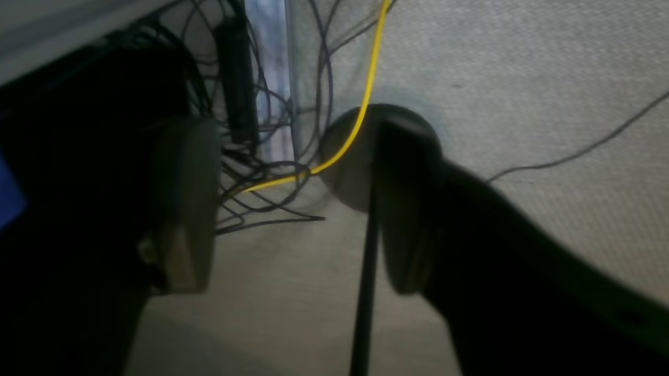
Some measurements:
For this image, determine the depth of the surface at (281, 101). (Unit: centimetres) 71.0 cm
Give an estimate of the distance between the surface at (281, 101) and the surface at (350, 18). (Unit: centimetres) 17.7 cm
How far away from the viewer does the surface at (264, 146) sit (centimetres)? 76.3 cm
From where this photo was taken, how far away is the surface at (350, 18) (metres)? 0.643 m
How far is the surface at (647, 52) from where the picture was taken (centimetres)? 62.4 cm
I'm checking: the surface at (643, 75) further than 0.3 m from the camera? yes
